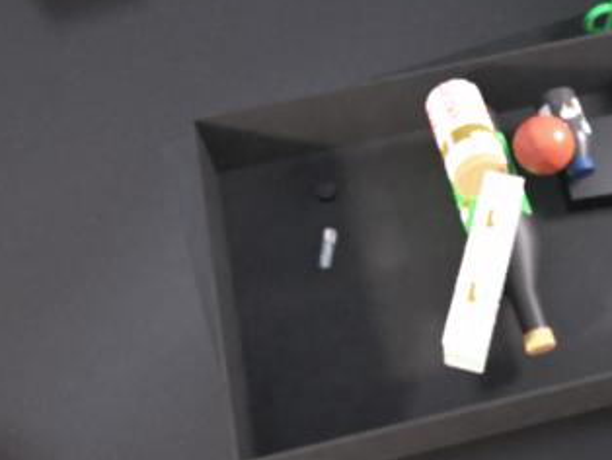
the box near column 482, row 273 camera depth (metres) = 0.8
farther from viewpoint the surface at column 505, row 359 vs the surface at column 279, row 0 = surface at column 279, row 0
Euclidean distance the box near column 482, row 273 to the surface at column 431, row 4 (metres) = 1.8
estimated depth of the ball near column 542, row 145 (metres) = 0.9
